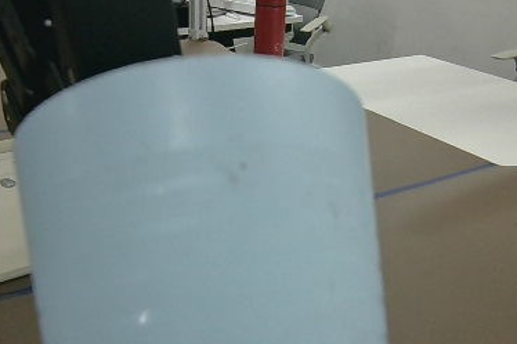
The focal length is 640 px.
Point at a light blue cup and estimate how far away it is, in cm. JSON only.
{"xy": [195, 189], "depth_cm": 10.0}
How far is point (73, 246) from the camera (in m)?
0.107
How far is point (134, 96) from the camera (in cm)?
10.3
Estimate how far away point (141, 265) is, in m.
0.101
